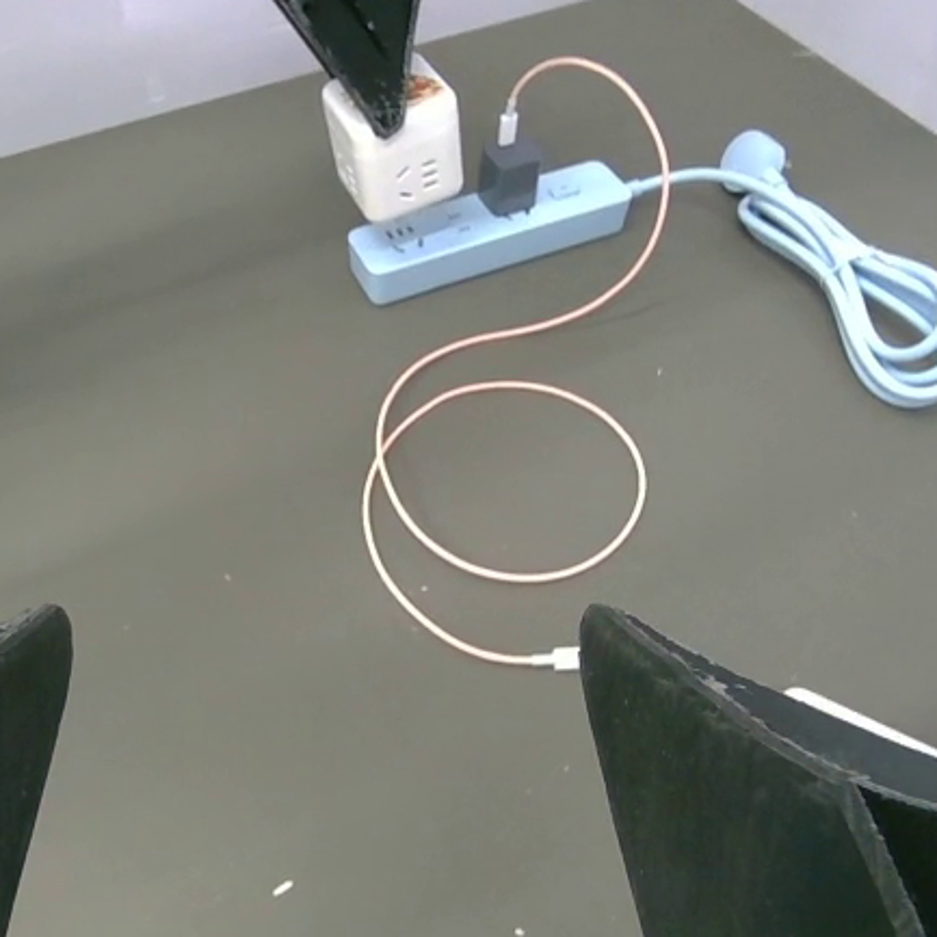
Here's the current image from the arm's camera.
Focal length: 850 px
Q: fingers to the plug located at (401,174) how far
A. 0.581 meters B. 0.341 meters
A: B.
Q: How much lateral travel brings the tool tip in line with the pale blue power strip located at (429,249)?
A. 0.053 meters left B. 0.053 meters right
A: B.
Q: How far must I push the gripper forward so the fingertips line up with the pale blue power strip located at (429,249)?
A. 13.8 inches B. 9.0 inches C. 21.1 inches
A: A.
